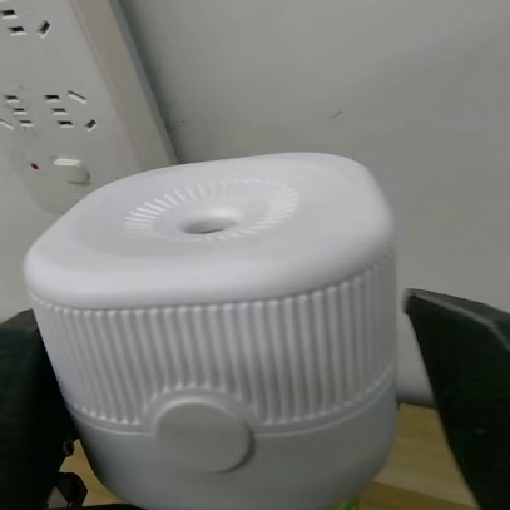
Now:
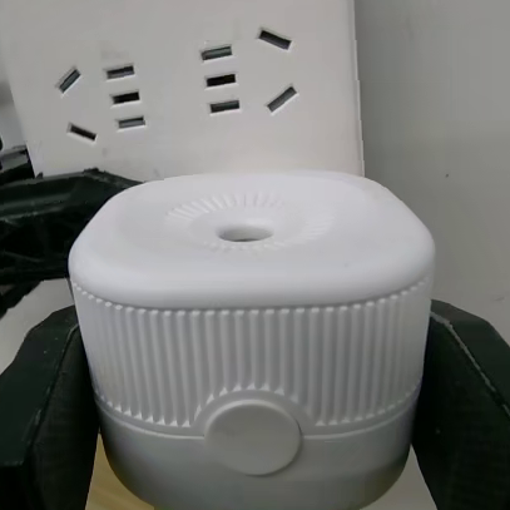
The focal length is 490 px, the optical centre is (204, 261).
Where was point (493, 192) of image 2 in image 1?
[317, 32]
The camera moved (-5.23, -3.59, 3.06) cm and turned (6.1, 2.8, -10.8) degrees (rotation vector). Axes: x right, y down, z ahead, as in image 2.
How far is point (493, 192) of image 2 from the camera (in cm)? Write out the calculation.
Same point in image 1: (317, 32)
Lens distortion: small
With the camera's turn undone = (317, 32) rotated by (-6.1, -2.8, 10.8) degrees = (322, 116)
Parallax in x = 322 − 493 = -171 px
Pixels from centre = 322 − 204 = 118 px
Depth = (focal length × move right − pixels from centre × move ahead) ÷ parallax = (490 × (-5.23) − 118 × 3.06) ÷ (-171) = (-2562.7 − 361.08) ÷ (-171) = -2923.78 ÷ (-171) = 17.1 cm
